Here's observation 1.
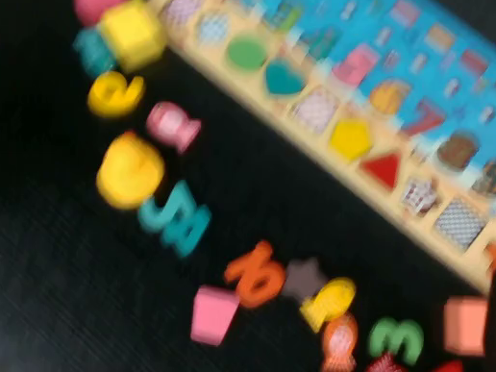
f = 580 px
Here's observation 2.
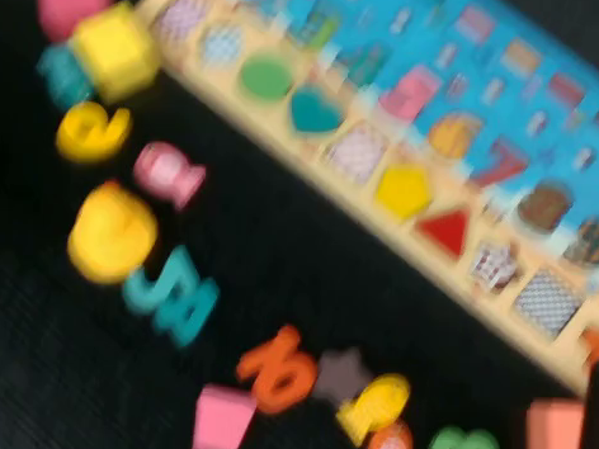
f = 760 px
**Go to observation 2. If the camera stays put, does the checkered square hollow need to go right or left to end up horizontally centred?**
Left.

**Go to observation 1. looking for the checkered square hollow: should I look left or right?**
Right.

